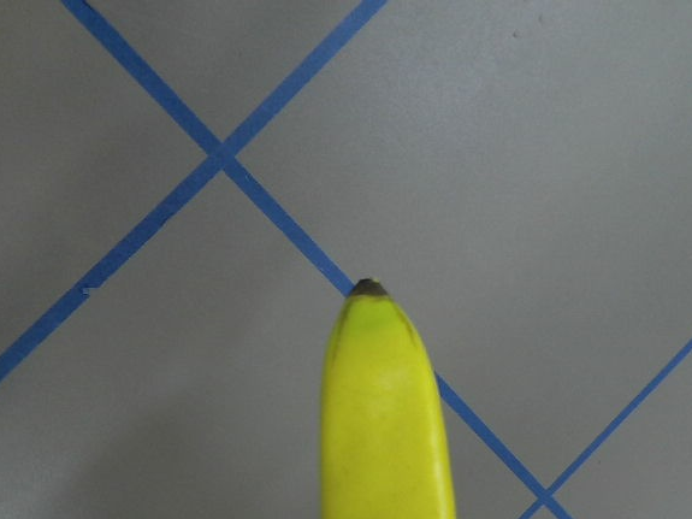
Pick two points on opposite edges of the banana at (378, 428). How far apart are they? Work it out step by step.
Real size ≈ 3.4 cm
Edges: (321, 428), (443, 428)
Size in pixels = 443 - 321 = 122 px
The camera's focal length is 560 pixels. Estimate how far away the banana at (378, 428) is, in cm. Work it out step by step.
Distance from the camera = focal length × real size / size in pixels = 560 × 3.4 / 122 = 15.6 cm
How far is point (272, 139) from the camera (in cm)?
31.9
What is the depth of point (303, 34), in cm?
30.8
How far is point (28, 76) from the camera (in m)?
0.270
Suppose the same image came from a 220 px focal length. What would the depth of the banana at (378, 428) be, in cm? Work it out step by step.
Distance from the camera = focal length × real size / size in pixels = 220 × 3.4 / 122 = 6.1 cm
